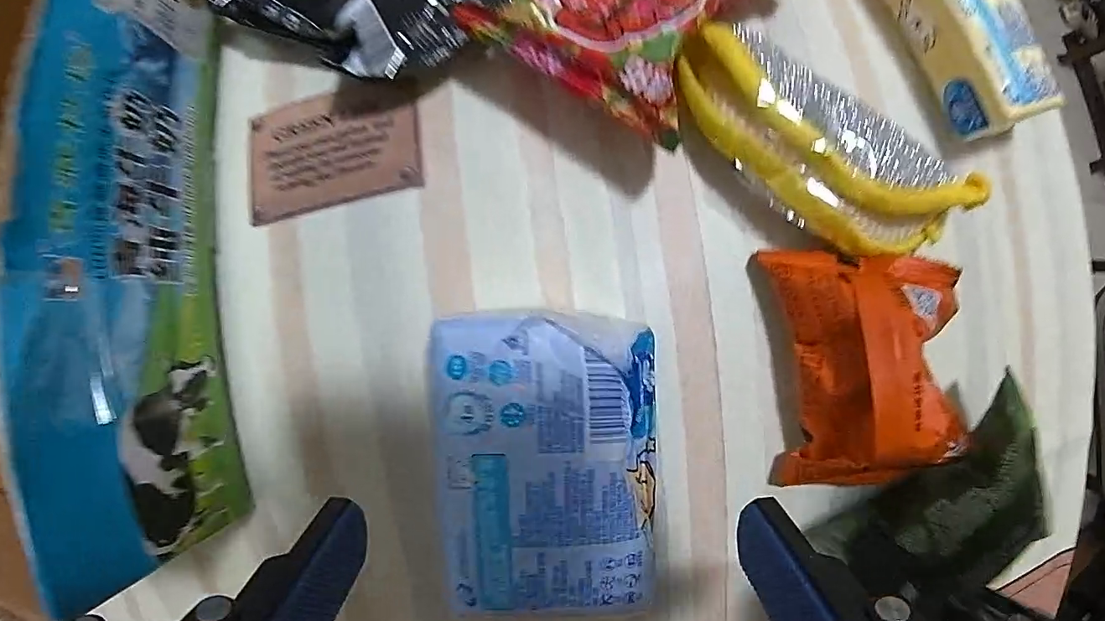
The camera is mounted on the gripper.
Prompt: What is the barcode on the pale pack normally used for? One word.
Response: Scanning

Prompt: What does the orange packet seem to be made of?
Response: It seems to be made of thin, flexible plastic film.

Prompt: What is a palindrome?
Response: A palindrome is a word or phrase that reads the same forwards and backwards.

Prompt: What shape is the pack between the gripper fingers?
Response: It is roughly rectangular, with slightly rounded corners.

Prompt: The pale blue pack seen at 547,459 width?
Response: about 68 mm

